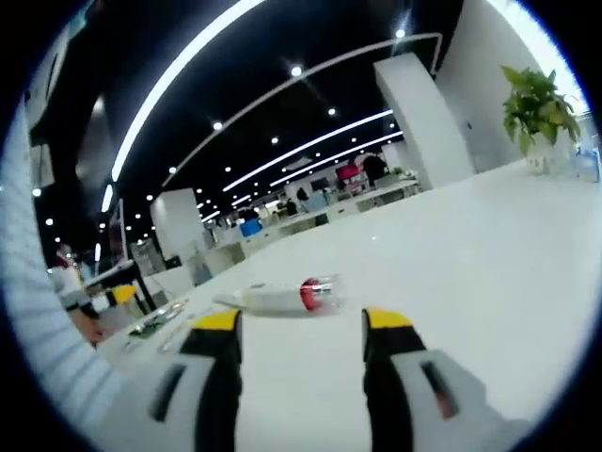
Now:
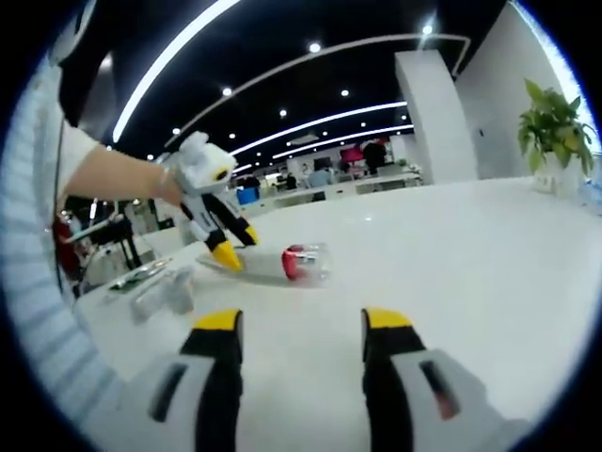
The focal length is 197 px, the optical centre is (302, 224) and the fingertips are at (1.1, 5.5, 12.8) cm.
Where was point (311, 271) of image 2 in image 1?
[328, 301]
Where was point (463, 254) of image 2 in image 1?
[466, 254]
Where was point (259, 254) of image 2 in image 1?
[278, 291]
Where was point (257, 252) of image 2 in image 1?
[276, 290]
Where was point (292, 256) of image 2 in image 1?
[309, 290]
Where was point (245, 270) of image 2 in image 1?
[266, 307]
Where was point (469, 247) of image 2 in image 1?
[472, 245]
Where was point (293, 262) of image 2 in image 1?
[311, 295]
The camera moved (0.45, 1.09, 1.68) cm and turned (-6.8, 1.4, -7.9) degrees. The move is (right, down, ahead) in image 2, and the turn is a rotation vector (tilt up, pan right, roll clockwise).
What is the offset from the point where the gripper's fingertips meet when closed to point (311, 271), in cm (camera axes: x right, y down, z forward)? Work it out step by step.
Match in image 1: (328, 301)
Lens distortion: small
Without the rotation = (328, 301) rotated by (6.8, -1.4, 7.9) degrees = (313, 277)
Parallax in y = 277 - 271 = 6 px, too small to triangulate
Depth by eye ≈ 21.8 cm
Right of the camera = (x - centre x) * depth / focal length = (311 - 302) * 21.8 / 197 = 1.0 cm
Down from the camera = (y - centre y) * depth / focal length = (271 - 224) * 21.8 / 197 = 5.2 cm
Offset = (right, down, depth) - fingertips = (1.0, 5.2, 21.8) - (1.1, 5.5, 12.8) = (-0.1, -0.3, 9.0) cm
Between the fingers? no
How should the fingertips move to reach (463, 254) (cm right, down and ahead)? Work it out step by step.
Match in image 1: (466, 254)
Lens distortion: too large to triangulate
Depth by eye ≈ 18.0 cm
Right of the camera ≈ 19.7 cm
Down from the camera ≈ 3.7 cm
Offset = (right, down, depth) - fingertips = (19.7, 3.7, 18.0) - (1.1, 5.5, 12.8) = (18.6, -1.8, 5.2) cm
Between the fingers? no
